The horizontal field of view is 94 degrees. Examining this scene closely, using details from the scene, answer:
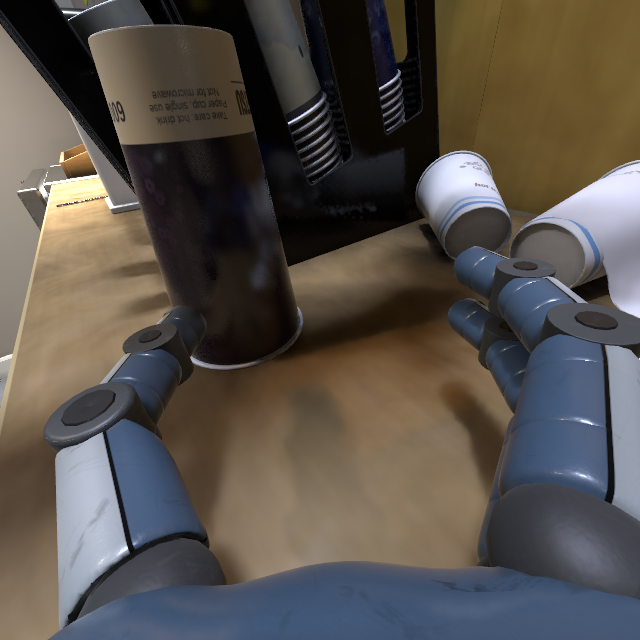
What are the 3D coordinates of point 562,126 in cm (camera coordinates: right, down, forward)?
(25.8, -20.6, 31.5)

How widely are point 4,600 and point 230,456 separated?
0.08 meters

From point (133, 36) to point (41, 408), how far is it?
19.1 cm

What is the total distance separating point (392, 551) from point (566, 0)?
18.44 inches

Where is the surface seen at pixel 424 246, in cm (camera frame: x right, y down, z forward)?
(11.2, -7.9, 31.9)

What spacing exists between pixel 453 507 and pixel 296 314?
0.14 m

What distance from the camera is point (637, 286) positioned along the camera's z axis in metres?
0.21

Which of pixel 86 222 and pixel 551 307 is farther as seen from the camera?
pixel 86 222

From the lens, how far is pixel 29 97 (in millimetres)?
1121

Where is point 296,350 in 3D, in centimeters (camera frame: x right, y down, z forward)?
(-1.6, 2.0, 19.7)

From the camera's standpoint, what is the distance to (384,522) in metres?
0.11

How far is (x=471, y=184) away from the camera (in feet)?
0.88

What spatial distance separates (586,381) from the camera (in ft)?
0.17

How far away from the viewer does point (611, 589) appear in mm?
30

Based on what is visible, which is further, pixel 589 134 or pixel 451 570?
pixel 589 134

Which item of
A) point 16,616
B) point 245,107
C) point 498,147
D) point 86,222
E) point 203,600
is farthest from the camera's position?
point 86,222

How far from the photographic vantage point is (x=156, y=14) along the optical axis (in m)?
0.24

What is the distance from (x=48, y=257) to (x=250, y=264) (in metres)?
0.37

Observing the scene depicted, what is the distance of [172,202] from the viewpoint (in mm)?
136

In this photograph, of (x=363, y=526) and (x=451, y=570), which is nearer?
(x=451, y=570)

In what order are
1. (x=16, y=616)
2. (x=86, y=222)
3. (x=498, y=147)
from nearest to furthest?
1. (x=16, y=616)
2. (x=498, y=147)
3. (x=86, y=222)

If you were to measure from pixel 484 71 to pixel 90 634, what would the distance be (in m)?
0.51

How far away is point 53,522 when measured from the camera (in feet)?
0.40
